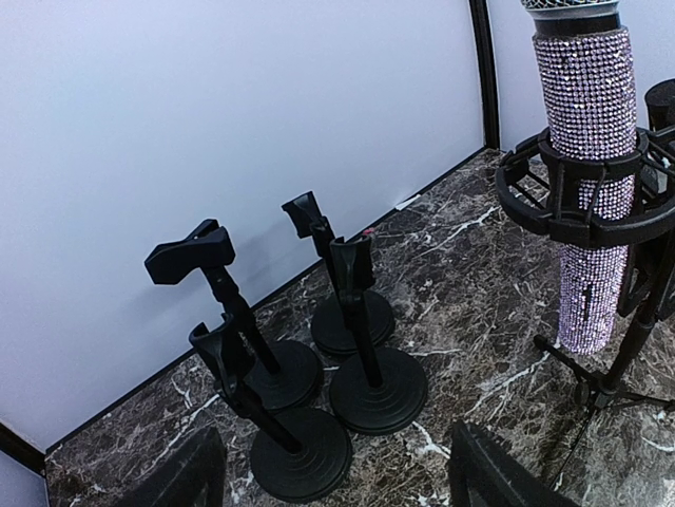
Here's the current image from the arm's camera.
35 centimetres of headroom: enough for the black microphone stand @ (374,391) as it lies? yes
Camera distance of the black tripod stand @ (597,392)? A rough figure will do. The depth is 27 centimetres.
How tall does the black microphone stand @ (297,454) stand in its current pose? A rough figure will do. Its top is 18 centimetres up.
